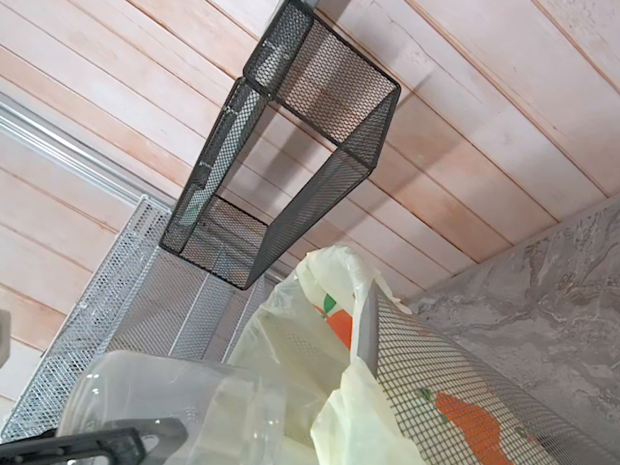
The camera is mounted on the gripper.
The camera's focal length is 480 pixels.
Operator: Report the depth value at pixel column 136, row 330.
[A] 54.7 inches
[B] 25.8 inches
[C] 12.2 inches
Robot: B
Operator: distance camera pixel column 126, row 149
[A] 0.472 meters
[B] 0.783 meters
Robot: B
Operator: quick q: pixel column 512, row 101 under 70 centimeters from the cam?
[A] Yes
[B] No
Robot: A
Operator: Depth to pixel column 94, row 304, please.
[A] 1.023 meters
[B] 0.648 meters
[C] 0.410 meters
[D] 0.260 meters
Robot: B
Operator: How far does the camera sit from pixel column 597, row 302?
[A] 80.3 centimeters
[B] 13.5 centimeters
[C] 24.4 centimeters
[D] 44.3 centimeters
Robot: D
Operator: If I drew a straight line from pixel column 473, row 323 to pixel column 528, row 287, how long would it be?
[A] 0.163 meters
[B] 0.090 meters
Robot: B
